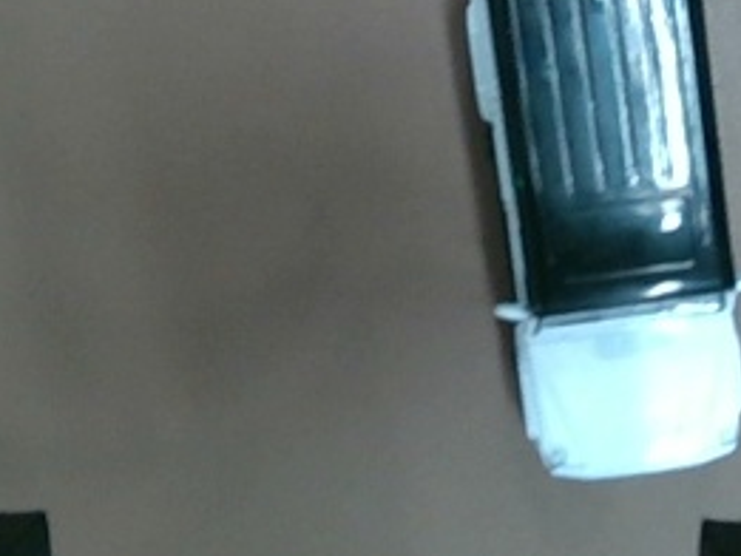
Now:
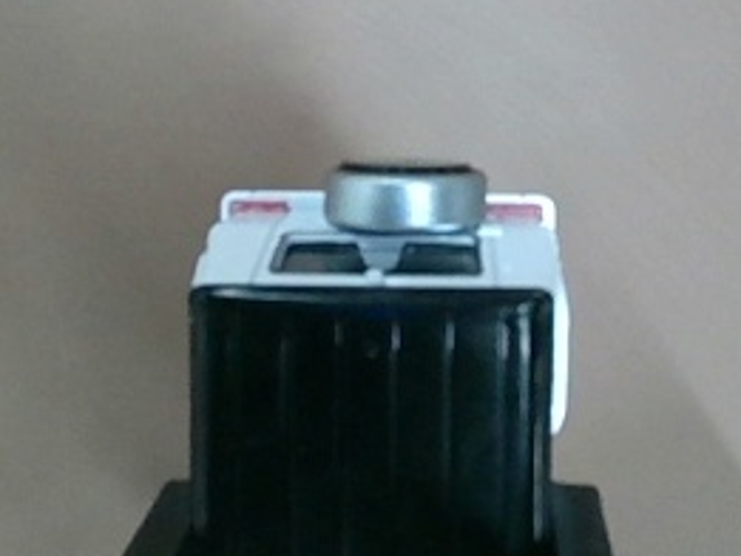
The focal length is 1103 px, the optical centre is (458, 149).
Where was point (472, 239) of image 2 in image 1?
moved
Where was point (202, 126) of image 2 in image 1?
hidden
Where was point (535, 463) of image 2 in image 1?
moved
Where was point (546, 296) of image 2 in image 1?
moved
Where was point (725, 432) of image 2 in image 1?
out of view
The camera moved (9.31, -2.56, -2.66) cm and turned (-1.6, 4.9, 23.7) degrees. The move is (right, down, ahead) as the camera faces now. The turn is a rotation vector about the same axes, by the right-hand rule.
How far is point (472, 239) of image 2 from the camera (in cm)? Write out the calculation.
Same point in image 1: it moved, so can't triangulate
Depth by eye ~ 15.1 cm
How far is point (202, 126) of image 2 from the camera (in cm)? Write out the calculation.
Same point in image 1: hidden, so can't triangulate
Depth by eye ~ 29.9 cm
